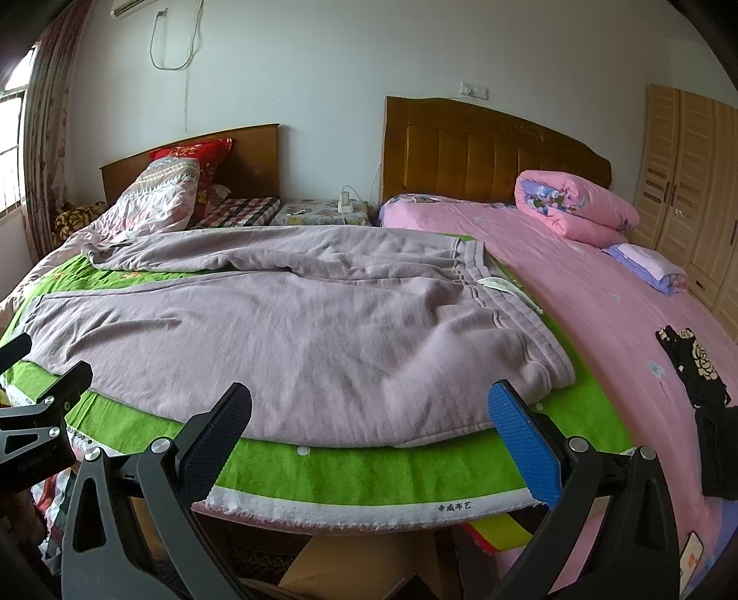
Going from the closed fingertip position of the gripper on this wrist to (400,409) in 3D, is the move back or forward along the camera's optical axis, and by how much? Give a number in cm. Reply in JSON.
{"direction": "forward", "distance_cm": 7.9}

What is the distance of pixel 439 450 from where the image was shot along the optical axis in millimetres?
197

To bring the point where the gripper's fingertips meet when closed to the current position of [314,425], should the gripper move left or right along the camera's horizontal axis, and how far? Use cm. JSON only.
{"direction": "left", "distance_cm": 4.5}

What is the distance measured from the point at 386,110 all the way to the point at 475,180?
642mm

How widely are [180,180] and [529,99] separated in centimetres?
209.5

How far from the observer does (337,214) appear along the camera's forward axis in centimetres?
138.2

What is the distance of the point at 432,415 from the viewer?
20.0 cm

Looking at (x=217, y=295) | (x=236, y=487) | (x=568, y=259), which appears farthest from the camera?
(x=568, y=259)

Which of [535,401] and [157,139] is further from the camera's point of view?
[157,139]

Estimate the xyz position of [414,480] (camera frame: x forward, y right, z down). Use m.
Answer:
(0.175, 0.031, 0.126)

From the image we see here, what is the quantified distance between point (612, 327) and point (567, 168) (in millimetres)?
1492

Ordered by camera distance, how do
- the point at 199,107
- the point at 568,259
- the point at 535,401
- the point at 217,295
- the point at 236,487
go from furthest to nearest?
the point at 199,107
the point at 568,259
the point at 217,295
the point at 535,401
the point at 236,487

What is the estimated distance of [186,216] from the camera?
1055mm

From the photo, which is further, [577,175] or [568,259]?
[577,175]

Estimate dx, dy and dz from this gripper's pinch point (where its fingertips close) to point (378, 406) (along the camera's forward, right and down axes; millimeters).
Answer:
(87, 4, 44)

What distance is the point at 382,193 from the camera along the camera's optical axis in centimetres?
150.4

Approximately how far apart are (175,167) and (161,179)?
9.9 centimetres

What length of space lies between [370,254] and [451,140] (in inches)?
49.93

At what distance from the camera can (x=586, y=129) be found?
1.326 metres

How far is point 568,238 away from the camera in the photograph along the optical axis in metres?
1.077

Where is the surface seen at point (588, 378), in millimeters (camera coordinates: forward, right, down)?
(259, 260, 87)

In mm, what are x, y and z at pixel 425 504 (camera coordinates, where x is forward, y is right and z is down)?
(159, 37, 138)

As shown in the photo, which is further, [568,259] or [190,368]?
[568,259]

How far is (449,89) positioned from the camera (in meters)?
1.273

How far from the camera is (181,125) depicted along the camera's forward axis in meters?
1.230

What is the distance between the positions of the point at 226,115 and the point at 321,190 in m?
0.803

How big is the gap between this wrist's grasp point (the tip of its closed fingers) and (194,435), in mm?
83
